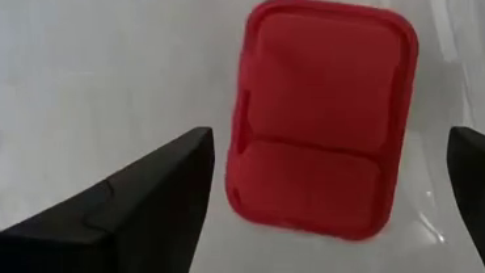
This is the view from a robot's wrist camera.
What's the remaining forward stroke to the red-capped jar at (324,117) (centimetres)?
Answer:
0.6 cm.
